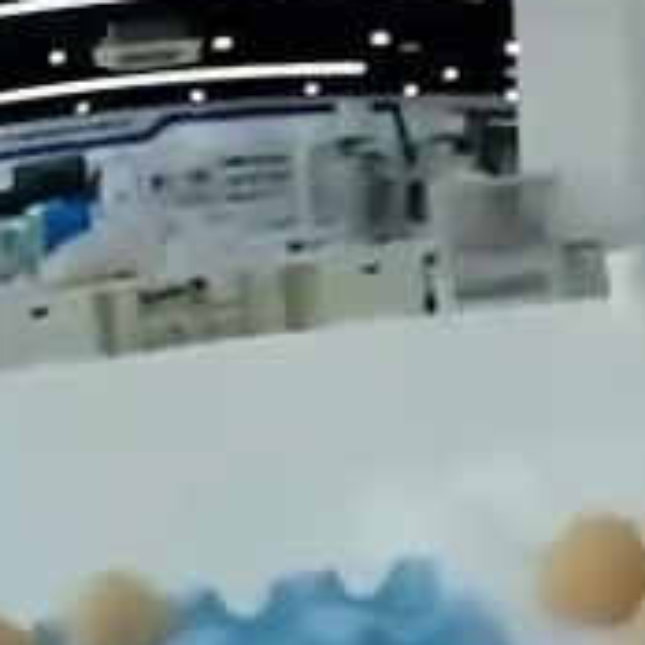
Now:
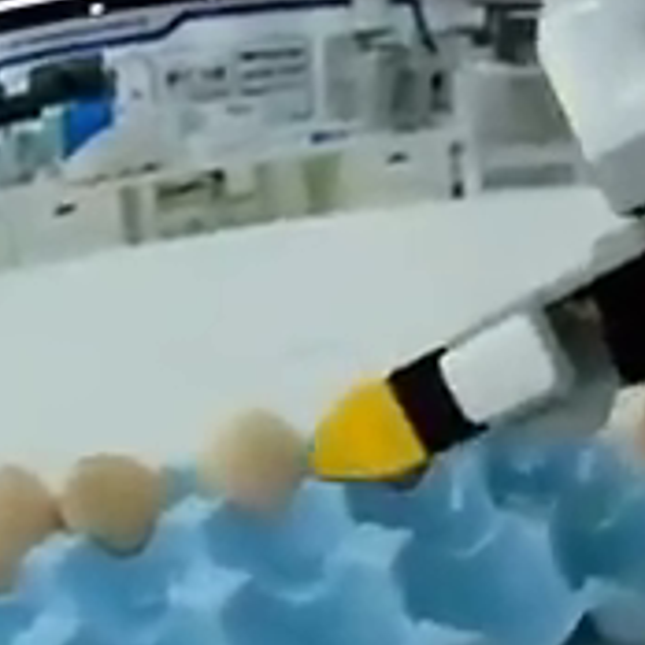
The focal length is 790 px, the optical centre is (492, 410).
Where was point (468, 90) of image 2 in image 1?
[445, 200]
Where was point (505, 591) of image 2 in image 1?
out of view
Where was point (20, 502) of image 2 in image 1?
out of view
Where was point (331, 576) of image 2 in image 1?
out of view
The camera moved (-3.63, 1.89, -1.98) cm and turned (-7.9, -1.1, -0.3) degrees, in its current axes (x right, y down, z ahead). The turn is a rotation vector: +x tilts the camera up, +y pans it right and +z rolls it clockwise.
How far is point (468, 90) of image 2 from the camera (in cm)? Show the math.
Match in image 1: (445, 200)
Lens distortion: too large to triangulate
Depth by eye ≈ 300.4 cm
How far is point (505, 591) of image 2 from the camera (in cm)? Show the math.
Match in image 1: out of view, so can't triangulate
Depth by eye ≈ 22.4 cm
